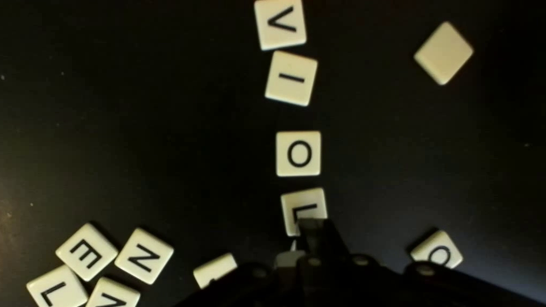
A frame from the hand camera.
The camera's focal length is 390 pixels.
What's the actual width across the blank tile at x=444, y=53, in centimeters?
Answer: Approximately 2.1cm
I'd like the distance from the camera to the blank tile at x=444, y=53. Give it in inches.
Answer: Approximately 6.5in
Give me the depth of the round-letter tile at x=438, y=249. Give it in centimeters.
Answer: Approximately 18.1cm
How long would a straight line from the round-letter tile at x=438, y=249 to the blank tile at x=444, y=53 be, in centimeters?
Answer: Approximately 8.6cm
